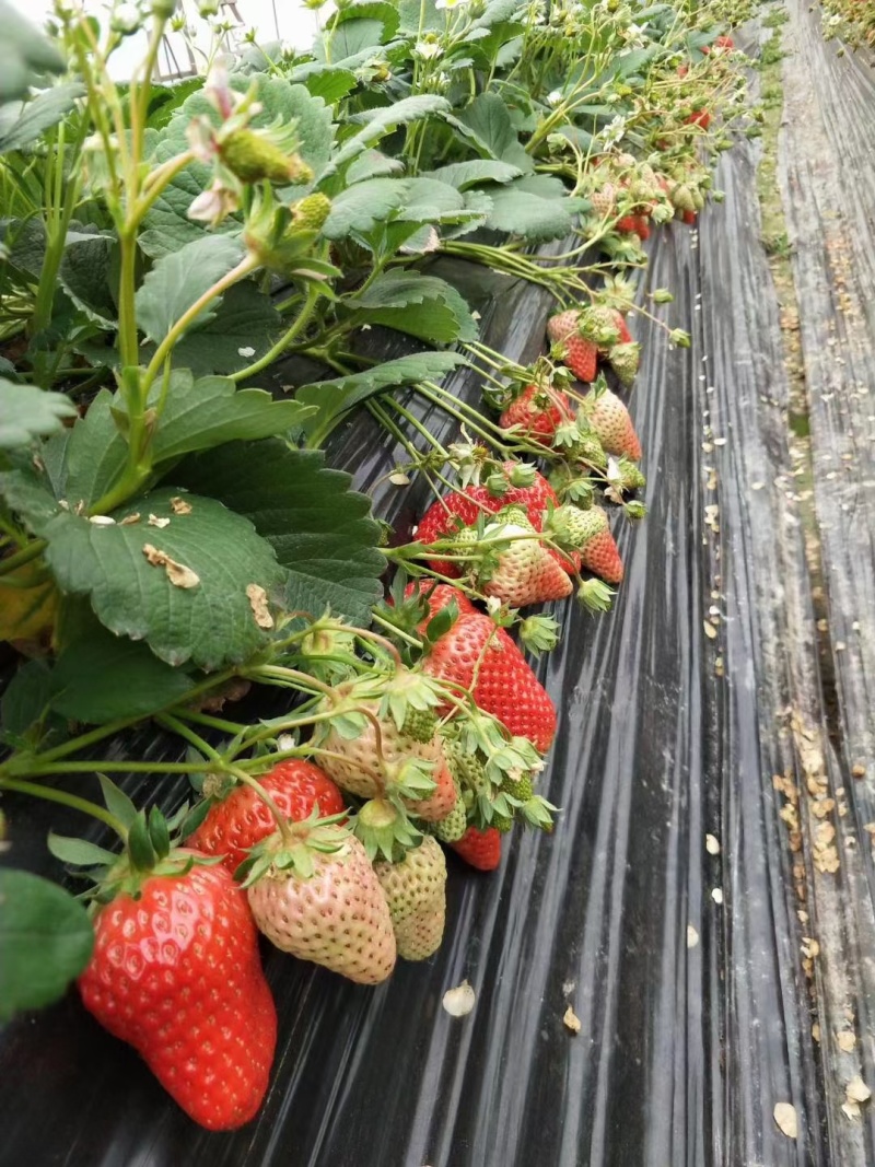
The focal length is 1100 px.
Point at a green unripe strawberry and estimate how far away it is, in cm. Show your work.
Pixel: (261, 159)
Opposite edges: (222, 144), (311, 177)
Size in the image = sqrt((311 - 222)^2 + (177 - 144)^2) = 95 px
Real size ≈ 1.6 cm
Distance from the camera = focal length * real size / size in the image = 1100 * 1.6 / 95 = 18.5 cm
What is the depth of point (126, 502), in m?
0.282
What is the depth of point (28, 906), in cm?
16.9
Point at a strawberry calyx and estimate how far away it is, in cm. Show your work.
Pixel: (295, 848)
Opposite edges: (234, 876), (348, 823)
Size in the image = sqrt((348 - 234)^2 + (876 - 823)^2) = 126 px
Real size ≈ 3.0 cm
Distance from the camera = focal length * real size / size in the image = 1100 * 3.0 / 126 = 26.2 cm
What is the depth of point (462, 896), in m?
0.383
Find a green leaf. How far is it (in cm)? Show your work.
Pixel: (166, 588)
Opposite edges: (42, 533), (273, 593)
Size in the image = sqrt((273 - 42)^2 + (593 - 533)^2) = 239 px
Real size ≈ 5.5 cm
Distance from the camera = focal length * real size / size in the image = 1100 * 5.5 / 239 = 25.3 cm
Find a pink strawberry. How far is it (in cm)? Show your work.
Pixel: (324, 901)
Opposite edges: (272, 836), (384, 979)
Size in the image = sqrt((384 - 272)^2 + (979 - 836)^2) = 182 px
Real size ≈ 4.3 cm
Distance from the camera = focal length * real size / size in the image = 1100 * 4.3 / 182 = 26.0 cm
